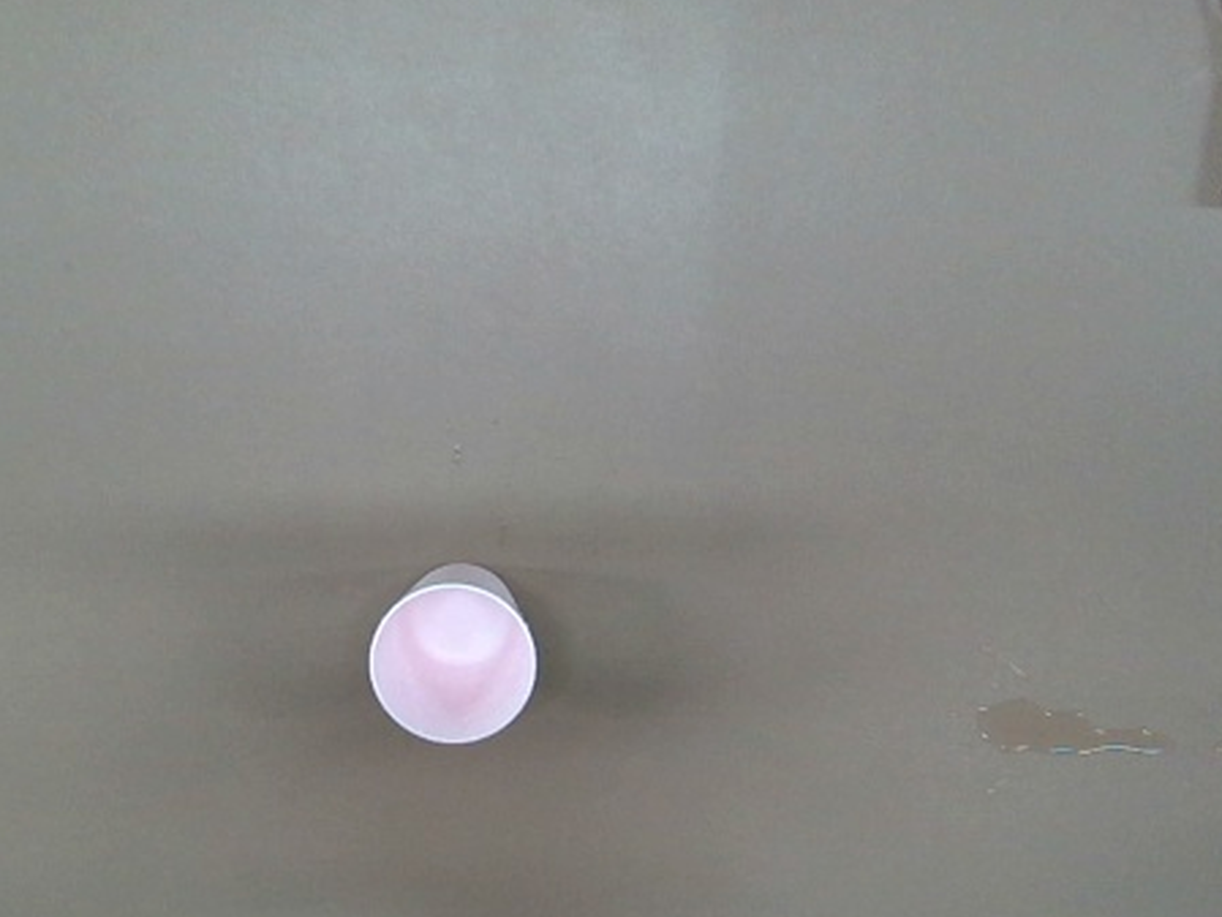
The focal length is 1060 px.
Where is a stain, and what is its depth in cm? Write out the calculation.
Position in the image: (1016, 725)
Opposite edges: (977, 721), (1167, 737)
Size in pixels = √((1167 − 977)² + (737 − 721)²) = 191 px
True size ≈ 11.0 cm
Depth = focal length × true size / size in pixels = 1060 × 11.0 / 191 = 61.0 cm
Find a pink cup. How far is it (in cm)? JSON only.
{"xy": [453, 646], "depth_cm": 56.2}
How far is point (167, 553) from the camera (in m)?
0.552
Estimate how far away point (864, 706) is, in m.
0.580
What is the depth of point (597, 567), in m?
0.558
